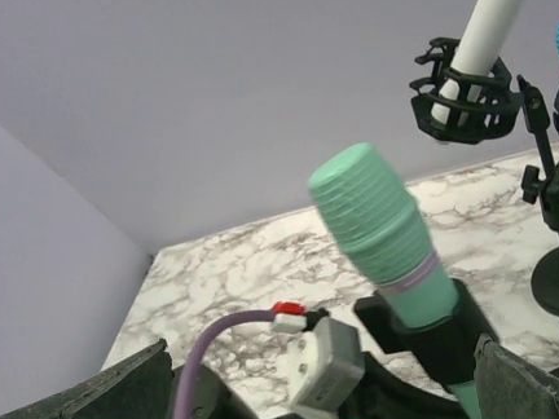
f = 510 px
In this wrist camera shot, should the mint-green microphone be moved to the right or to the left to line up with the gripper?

left

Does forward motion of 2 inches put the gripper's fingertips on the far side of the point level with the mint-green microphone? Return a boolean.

False

